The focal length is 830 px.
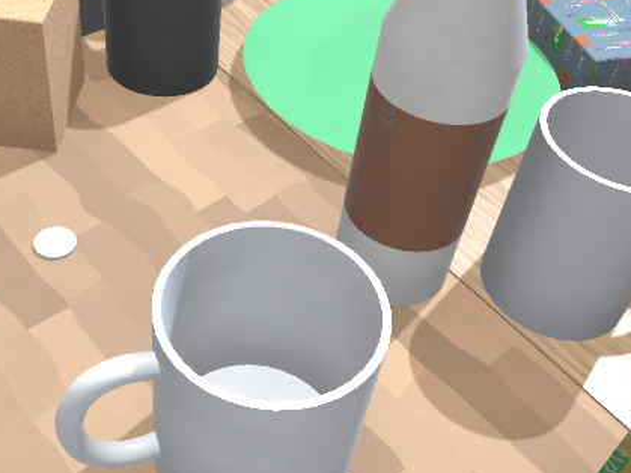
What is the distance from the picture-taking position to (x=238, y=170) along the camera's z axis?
1.559ft

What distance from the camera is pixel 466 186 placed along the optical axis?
1.205ft

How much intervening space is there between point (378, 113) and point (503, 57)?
2.22 inches

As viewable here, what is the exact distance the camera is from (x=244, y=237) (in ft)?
1.038

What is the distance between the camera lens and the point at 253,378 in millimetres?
374

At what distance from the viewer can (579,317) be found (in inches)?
15.94

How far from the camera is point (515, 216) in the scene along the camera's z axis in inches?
15.65

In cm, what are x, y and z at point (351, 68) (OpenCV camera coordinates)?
(2.4, -11.2, 55.2)

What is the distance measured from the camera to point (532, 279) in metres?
0.400

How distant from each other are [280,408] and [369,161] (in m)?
0.143

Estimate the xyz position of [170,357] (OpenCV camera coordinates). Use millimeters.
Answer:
(-47, 39, 268)

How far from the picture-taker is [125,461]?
0.315 m

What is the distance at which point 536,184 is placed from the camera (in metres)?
0.377

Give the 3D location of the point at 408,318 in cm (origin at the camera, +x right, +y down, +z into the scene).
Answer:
(4.6, 4.0, 41.6)
